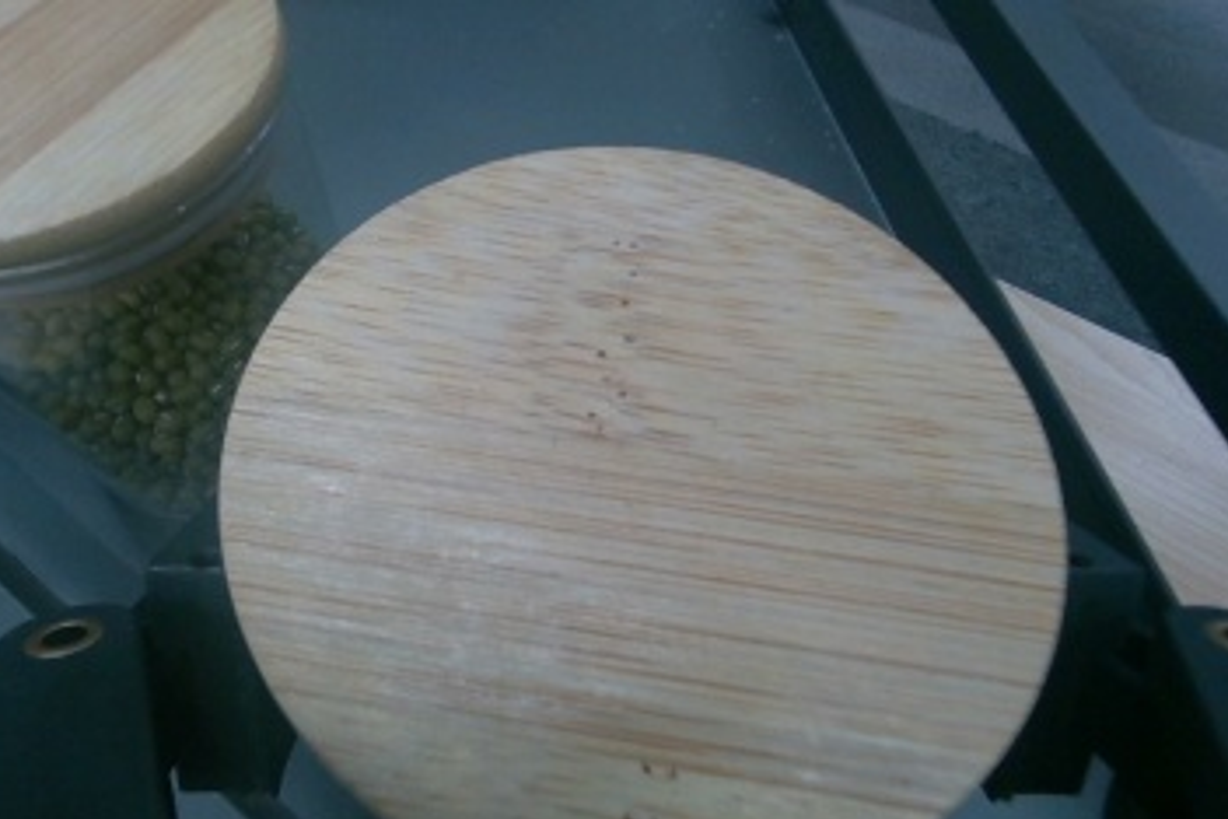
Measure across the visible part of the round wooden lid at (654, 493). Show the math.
True size ≈ 6.0 cm
Edge pixels: (222, 493), (1058, 493)
Size in the image = 1058 - 222 = 836 px
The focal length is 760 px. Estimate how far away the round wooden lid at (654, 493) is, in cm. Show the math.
Distance = focal length × true size / size in the image = 760 × 6.0 / 836 = 5.5 cm
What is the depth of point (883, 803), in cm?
4.8
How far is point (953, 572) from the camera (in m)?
0.05
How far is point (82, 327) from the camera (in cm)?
9.6
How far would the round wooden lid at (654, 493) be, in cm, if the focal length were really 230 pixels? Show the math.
Distance = focal length × true size / size in the image = 230 × 6.0 / 836 = 1.7 cm
